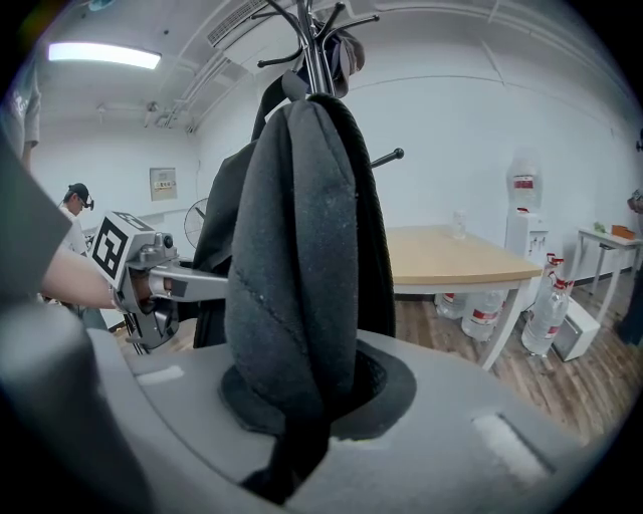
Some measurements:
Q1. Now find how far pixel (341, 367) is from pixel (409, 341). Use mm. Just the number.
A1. 1238

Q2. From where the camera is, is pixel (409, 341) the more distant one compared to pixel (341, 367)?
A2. yes

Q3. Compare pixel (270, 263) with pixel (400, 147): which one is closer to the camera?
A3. pixel (270, 263)

